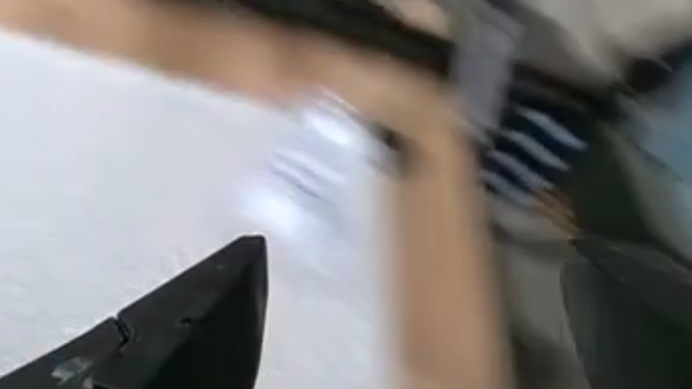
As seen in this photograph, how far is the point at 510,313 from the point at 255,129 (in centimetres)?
33.4

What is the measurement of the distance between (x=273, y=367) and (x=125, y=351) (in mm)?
256

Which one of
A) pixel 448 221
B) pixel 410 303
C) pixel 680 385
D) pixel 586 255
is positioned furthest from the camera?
pixel 448 221

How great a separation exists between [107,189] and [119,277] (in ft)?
0.176

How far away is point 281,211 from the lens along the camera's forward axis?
37.7 centimetres

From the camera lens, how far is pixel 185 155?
37.6cm

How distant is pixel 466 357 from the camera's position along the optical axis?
562mm

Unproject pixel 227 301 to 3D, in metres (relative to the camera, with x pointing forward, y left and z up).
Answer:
(0.084, 0.015, -0.014)

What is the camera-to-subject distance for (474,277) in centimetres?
62.4

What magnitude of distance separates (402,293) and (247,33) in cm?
34.4

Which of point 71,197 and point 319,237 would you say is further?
point 319,237

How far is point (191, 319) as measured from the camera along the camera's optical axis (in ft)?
0.246

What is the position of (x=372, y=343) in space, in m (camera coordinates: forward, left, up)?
(0.345, -0.014, -0.078)

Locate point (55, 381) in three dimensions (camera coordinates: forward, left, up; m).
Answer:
(0.062, 0.028, -0.018)

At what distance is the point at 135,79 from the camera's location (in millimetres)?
399

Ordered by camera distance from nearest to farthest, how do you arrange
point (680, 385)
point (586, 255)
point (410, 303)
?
1. point (680, 385)
2. point (586, 255)
3. point (410, 303)

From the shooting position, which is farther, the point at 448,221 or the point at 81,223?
the point at 448,221

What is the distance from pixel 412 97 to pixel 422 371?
0.352m

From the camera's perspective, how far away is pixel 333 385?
321 millimetres

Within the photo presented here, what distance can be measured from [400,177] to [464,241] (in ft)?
0.303

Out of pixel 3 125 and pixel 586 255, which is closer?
pixel 586 255

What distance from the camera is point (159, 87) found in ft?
1.317

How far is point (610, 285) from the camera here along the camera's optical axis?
8.8 centimetres
